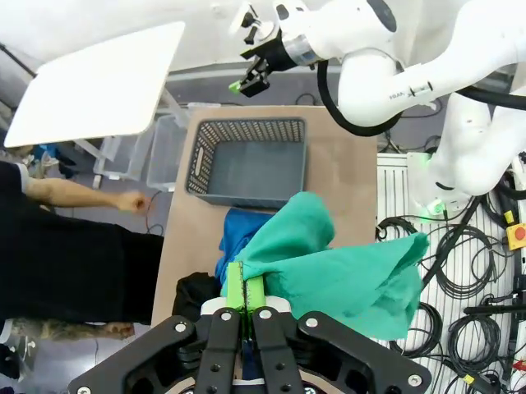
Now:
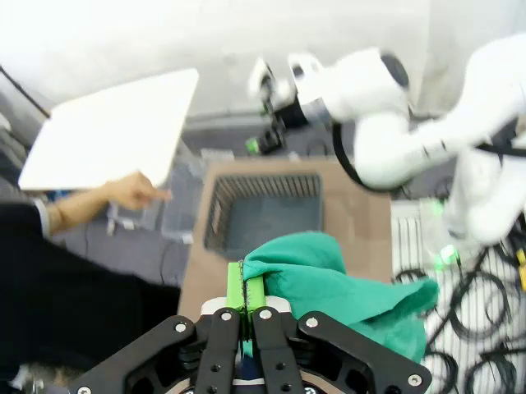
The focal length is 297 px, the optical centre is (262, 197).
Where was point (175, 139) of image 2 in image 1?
[159, 89]
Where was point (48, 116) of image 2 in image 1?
[34, 76]
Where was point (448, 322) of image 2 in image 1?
[433, 274]
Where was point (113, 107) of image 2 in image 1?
[98, 59]
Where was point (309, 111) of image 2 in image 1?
[291, 47]
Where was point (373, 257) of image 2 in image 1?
[358, 203]
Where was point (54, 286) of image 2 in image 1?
[38, 237]
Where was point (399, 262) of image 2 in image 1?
[384, 211]
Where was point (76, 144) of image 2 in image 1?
[60, 99]
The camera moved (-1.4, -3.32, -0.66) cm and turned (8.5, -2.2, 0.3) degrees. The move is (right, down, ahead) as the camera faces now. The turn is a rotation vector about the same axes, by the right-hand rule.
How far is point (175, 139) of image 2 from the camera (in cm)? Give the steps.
In image 1: (159, 89)
Lens distortion: too large to triangulate
Depth by eye ≈ 113.4 cm
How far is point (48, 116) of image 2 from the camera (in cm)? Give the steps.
In image 1: (34, 76)
Lens distortion: too large to triangulate
Depth by eye ≈ 154.8 cm
